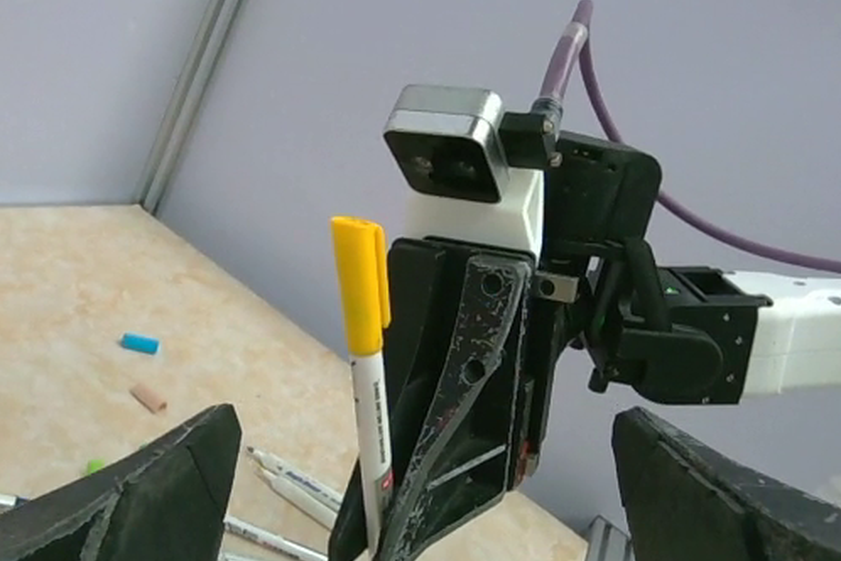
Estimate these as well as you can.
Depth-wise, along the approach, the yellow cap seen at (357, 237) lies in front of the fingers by 5.8 centimeters.
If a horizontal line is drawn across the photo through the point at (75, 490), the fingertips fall above it.
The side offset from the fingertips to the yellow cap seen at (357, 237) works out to 2.0 centimeters left.
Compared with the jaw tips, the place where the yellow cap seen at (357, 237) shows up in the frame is higher.
